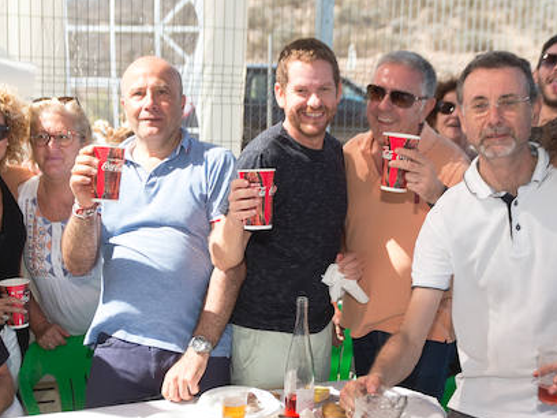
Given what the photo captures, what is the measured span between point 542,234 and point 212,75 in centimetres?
427

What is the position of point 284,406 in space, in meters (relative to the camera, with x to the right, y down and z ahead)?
(0.02, 0.72, 2.64)

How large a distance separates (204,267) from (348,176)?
2.72 feet

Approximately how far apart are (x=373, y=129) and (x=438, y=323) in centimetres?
101

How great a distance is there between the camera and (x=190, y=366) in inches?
113

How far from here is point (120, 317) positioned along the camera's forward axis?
3249 millimetres

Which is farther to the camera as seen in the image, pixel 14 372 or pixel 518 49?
pixel 518 49

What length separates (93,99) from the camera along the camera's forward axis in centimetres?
653

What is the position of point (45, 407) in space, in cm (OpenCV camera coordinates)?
(-130, 111, 405)

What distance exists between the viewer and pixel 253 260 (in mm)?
3352

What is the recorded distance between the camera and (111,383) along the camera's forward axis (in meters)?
3.21

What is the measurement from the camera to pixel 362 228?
3.50 metres

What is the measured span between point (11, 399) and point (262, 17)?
478 centimetres

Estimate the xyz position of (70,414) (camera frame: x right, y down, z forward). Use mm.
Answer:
(-752, 743, 2622)

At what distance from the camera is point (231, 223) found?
3.10 meters

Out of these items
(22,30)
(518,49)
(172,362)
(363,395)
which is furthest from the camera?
(518,49)

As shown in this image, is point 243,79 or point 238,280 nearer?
point 238,280

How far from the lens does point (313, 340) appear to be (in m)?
3.44

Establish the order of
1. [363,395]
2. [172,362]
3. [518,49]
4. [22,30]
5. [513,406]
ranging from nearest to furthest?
[363,395]
[513,406]
[172,362]
[22,30]
[518,49]

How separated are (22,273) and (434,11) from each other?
4.89 meters

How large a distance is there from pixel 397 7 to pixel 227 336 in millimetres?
4523

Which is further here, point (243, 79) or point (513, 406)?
point (243, 79)

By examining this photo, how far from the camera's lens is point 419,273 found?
2877 millimetres
